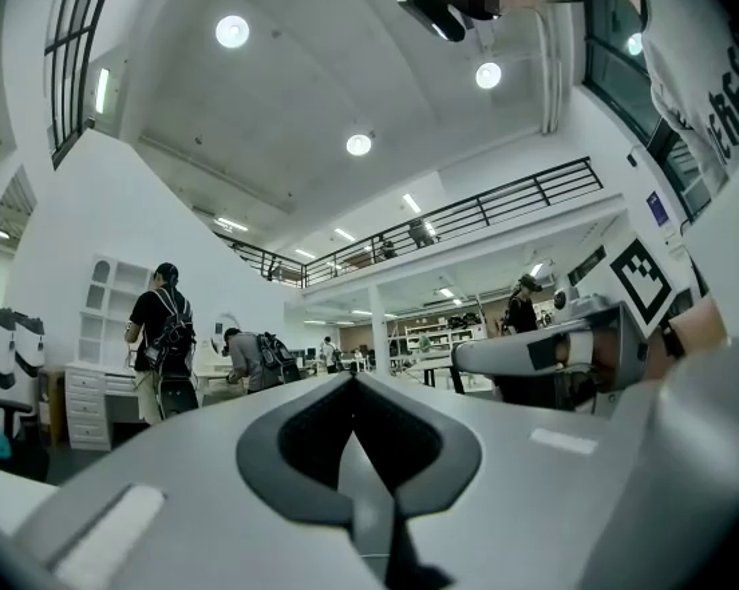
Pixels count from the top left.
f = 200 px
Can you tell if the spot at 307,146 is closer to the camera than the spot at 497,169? no
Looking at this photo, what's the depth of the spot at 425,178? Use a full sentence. Relative to the camera, the spot at 425,178 sits at a depth of 4.85 metres.
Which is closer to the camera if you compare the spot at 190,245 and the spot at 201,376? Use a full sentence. Of the spot at 201,376 and the spot at 190,245, the one nearer the lens is the spot at 201,376.
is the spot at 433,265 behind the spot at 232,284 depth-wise yes
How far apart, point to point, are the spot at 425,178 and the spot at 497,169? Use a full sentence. The straight-line distance between the spot at 425,178 and the spot at 497,169 is 1.89 metres.
